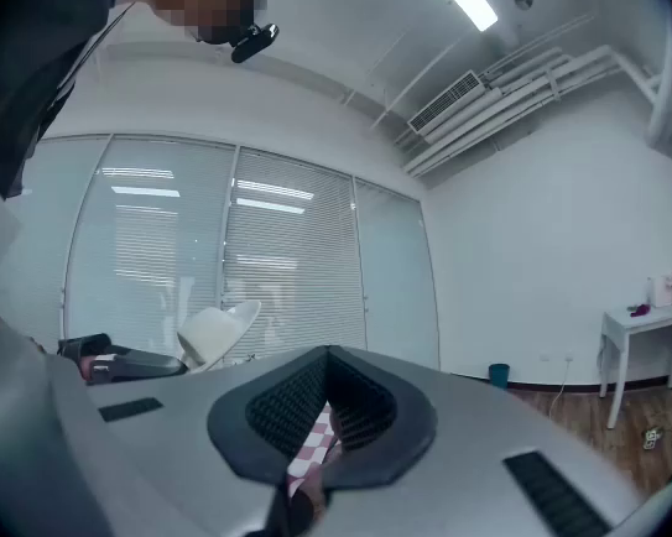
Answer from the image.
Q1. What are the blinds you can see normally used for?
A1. Blocking light and giving privacy

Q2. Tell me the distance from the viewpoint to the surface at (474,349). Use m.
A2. 1.77

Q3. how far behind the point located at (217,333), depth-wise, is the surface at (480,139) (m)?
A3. 1.36

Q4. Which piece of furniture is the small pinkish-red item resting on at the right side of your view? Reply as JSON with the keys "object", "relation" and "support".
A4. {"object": "small pinkish-red item", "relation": "on", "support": "white table"}

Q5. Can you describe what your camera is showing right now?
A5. A wide-angle view past a grey gripper shows a white-walled room with glass partitions and blinds, pipes near the ceiling, a white table on a wooden floor, and a person partly visible at the upper left.

